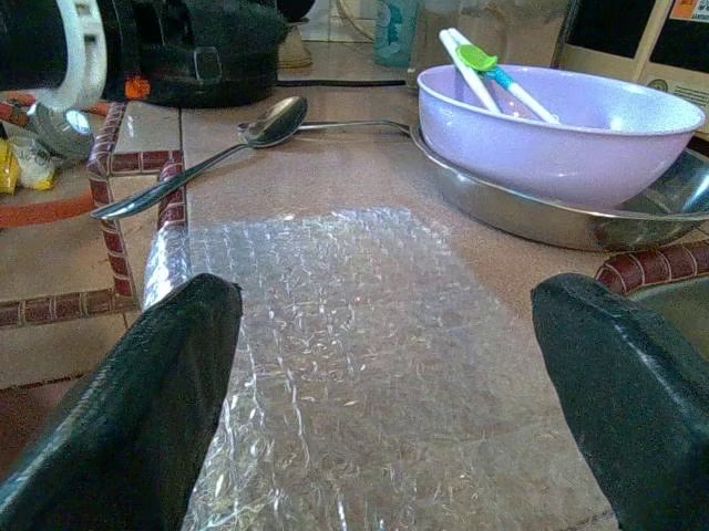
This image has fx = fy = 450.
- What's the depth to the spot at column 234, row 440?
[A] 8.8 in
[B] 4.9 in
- B
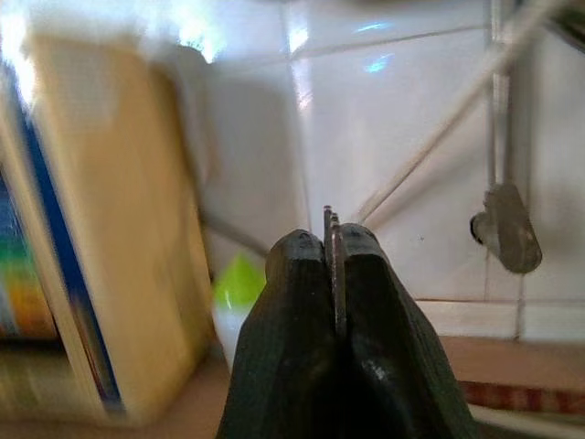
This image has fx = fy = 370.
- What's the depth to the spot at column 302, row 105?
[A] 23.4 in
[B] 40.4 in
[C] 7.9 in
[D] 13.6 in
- D
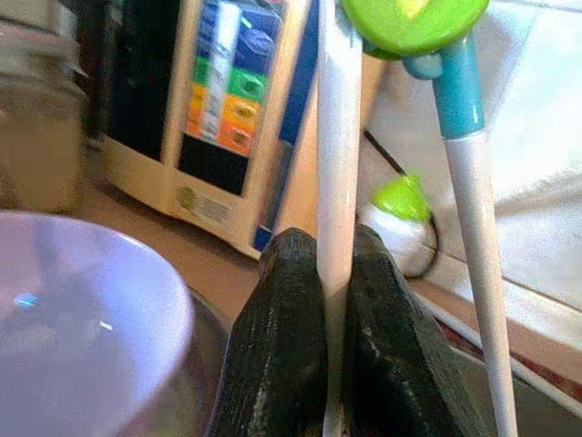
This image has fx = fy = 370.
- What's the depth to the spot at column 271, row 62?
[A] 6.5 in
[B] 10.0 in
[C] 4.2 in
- B
